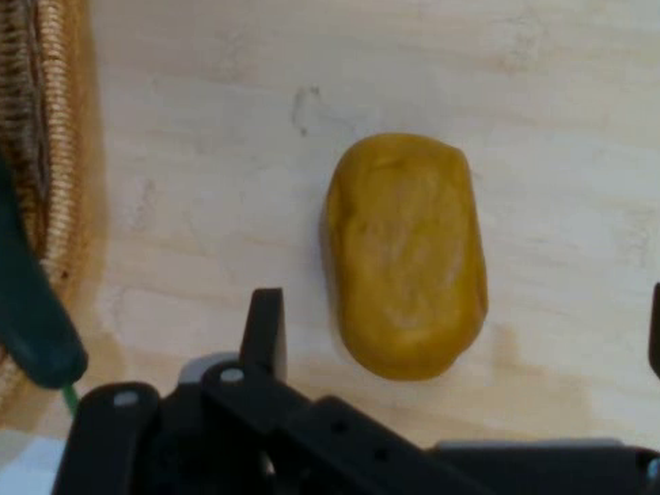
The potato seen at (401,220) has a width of 53 mm.
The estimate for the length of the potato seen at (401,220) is 89 mm.
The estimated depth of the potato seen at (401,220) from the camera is 291 mm.
